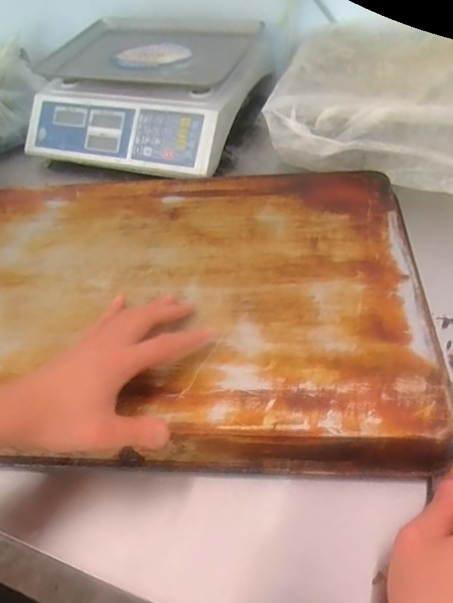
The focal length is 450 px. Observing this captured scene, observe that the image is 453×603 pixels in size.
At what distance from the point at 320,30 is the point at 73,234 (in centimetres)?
53.6

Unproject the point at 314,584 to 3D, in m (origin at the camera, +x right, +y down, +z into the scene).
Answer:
(0.154, 0.497, 0.785)

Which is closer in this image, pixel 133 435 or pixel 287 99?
pixel 133 435

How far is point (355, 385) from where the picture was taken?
390 mm

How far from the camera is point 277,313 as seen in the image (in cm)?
44.8

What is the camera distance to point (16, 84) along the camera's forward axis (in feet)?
2.762

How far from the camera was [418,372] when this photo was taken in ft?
1.284

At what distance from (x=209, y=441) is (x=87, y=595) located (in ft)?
3.125

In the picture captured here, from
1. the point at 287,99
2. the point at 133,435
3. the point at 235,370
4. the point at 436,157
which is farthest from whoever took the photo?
the point at 287,99

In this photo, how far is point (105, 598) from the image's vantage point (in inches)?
41.78

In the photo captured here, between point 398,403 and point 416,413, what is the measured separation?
16mm

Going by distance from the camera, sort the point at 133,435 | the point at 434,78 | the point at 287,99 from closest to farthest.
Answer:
1. the point at 133,435
2. the point at 287,99
3. the point at 434,78

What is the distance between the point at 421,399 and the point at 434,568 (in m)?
0.136

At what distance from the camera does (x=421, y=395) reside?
1.239 feet

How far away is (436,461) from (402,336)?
111mm

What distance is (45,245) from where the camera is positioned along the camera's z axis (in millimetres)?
561

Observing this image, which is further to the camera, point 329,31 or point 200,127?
point 329,31

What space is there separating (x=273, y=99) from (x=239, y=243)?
237 mm

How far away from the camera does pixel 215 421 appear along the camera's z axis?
0.384 metres

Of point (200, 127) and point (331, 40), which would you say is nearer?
point (200, 127)

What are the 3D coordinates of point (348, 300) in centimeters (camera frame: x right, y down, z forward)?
(12.3, -0.1, 45.0)

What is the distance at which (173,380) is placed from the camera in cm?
41.1

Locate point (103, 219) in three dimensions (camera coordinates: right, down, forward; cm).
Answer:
(-15.7, -10.5, 57.5)
